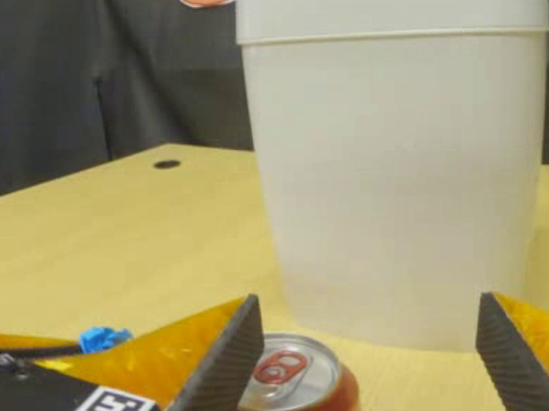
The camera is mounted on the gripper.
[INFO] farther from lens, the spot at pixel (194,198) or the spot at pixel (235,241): spot at pixel (194,198)
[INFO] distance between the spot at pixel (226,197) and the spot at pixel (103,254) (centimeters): 23.3
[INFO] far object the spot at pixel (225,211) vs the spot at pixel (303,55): spot at pixel (225,211)
